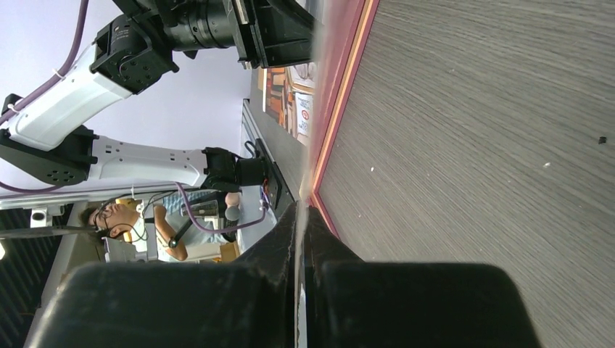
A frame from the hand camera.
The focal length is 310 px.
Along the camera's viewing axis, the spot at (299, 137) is 511 millimeters out.
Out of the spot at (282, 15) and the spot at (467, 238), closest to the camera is the spot at (467, 238).
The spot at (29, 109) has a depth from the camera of 405 millimeters.
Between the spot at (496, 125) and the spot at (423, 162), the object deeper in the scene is the spot at (423, 162).
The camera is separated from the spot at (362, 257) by 363 millimeters.
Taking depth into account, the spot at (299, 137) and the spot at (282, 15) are 217 millimeters apart.
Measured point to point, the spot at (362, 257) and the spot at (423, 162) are 150 millimeters apart.
